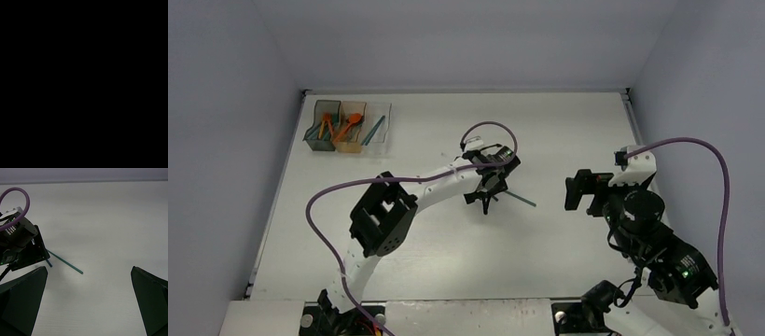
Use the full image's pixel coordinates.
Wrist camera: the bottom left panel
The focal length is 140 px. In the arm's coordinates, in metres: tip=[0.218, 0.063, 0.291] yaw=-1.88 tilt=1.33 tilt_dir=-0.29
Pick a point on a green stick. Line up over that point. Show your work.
Green stick: pixel (65, 262)
Going straight down, the gripper lands at: (96, 303)
Gap right in the image: about -0.101 m
Gap up in the image: about 0.131 m
Image right, in the arm's axes = (cos(yaw), sin(yaw)) = (cos(-1.88), sin(-1.88)) = (-0.304, -0.953)
Image up, in the arm's axes = (-sin(yaw), cos(yaw)) = (0.953, -0.304)
Move = gap right * image right + gap up * image up = -0.101 * (-0.304, -0.953) + 0.131 * (0.953, -0.304) = (0.156, 0.056) m
Goal = tip + move = (0.218, 0.063) + (0.156, 0.056) = (0.374, 0.119) m
Distance to move = sqrt(0.156^2 + 0.056^2) = 0.166 m
Lined up before the move (within 0.02 m)? 0.166 >= 0.02, so no
